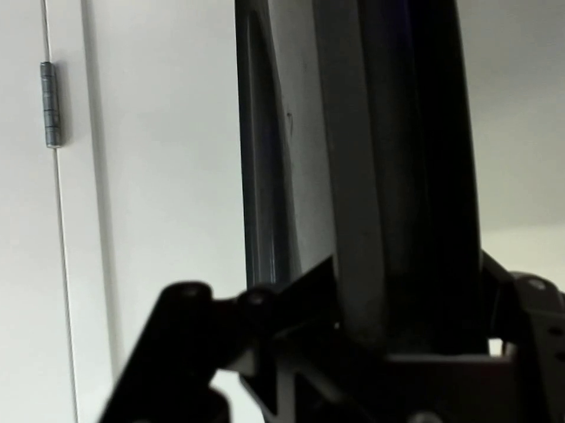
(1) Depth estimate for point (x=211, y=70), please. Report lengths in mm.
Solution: 701 millimetres
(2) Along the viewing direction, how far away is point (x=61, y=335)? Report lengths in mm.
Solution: 645 millimetres
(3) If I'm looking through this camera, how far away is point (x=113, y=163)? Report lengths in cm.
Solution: 67 centimetres
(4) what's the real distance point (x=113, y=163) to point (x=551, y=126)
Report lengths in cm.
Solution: 61 centimetres
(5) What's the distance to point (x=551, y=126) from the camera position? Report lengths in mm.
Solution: 524 millimetres
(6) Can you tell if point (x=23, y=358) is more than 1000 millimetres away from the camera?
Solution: no
